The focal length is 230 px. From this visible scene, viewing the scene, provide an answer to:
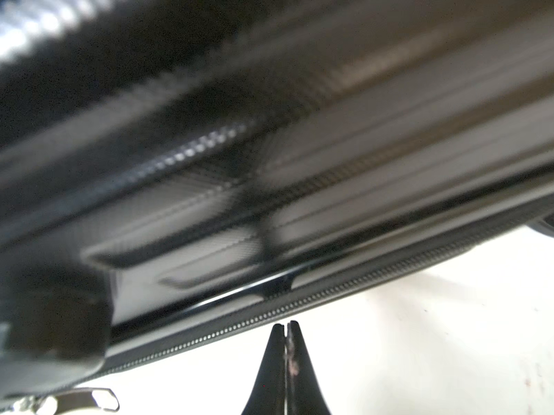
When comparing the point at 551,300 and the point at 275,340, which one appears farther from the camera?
the point at 551,300

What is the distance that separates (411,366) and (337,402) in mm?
52

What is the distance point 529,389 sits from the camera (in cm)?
13.3

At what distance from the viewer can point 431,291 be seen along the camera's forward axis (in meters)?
0.168

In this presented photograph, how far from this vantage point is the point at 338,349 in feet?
0.544

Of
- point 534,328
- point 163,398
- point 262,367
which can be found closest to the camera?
point 262,367

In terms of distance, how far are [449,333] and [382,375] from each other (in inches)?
2.02

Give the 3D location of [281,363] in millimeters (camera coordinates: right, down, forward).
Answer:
(1, 47, 76)

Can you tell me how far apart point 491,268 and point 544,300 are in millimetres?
30

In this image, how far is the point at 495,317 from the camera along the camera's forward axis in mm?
152

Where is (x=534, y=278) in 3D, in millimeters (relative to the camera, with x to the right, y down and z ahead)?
(173, 45, 156)

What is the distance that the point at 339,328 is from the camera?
17.2 cm

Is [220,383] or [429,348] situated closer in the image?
[429,348]

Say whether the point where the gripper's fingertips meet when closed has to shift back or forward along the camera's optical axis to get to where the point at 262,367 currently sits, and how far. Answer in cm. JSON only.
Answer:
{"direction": "back", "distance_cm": 2.0}

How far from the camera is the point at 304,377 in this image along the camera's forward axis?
7.0 centimetres

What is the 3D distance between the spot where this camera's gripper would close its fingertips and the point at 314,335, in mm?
91

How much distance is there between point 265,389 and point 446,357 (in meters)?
0.144

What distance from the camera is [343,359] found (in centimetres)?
16.2

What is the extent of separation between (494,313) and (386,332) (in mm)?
69

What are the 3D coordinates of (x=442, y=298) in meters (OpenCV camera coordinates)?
(0.116, 0.060, 0.164)

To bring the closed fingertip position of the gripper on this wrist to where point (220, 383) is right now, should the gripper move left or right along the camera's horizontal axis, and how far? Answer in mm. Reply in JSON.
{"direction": "left", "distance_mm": 43}

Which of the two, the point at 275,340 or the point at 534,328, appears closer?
the point at 275,340

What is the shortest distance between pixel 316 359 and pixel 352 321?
0.036 metres

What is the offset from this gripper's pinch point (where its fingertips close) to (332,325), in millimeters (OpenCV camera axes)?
(40, 32, 78)

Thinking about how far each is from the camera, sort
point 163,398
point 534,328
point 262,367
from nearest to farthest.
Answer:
point 262,367 → point 534,328 → point 163,398

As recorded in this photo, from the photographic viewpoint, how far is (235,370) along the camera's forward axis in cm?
17.5

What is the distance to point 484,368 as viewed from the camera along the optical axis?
0.465ft
